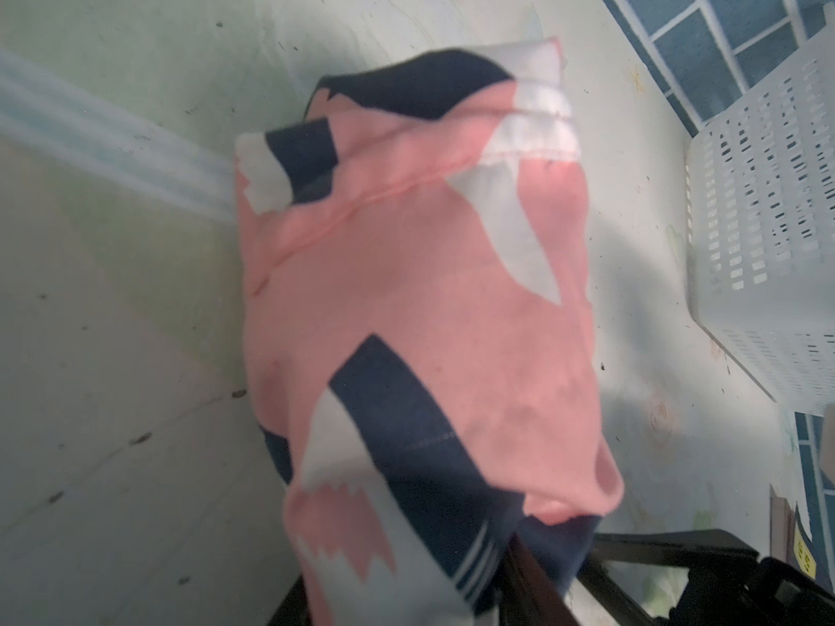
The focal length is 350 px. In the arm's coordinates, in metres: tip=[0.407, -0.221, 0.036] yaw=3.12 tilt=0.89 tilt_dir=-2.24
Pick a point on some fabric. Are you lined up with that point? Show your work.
Fabric: pixel (419, 303)
Where the gripper would land, going straight down: (379, 506)
Error right in the picture ≈ -0.028 m, after correcting for the viewing angle (in raw pixels, the point is right of the landing spot)
Error up in the picture ≈ 0.045 m
Picture right, in the arm's axes = (cos(yaw), sin(yaw)) = (cos(3.12), sin(3.12)) = (-1.000, 0.022)
Picture up, in the arm's axes = (-sin(yaw), cos(yaw)) = (-0.022, -1.000)
Move = error right × picture right + error up × picture up = -0.028 × (-1.000, 0.022) + 0.045 × (-0.022, -1.000) = (0.027, -0.046) m
New position = tip + move = (0.407, -0.221) + (0.027, -0.046) = (0.434, -0.267) m
Length of the move = √(0.027² + (-0.046)²) = 0.053 m
Lined up (within 0.02 m)? 0.053 ≥ 0.02, so no
